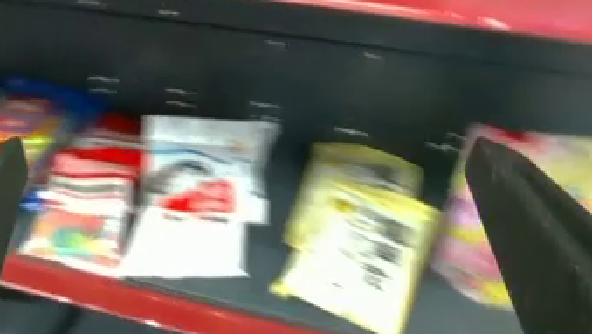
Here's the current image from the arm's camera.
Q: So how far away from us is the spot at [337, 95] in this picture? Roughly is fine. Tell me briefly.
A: Its depth is about 31 inches.
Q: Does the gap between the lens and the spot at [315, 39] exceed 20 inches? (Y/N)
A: Y
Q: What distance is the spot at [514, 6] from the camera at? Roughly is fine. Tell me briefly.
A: Estimated at 13 inches.
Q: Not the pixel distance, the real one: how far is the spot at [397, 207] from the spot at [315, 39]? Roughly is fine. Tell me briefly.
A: My estimate is 9 inches.
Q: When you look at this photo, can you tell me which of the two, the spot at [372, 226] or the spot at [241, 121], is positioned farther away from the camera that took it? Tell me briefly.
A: Probably the spot at [241, 121].
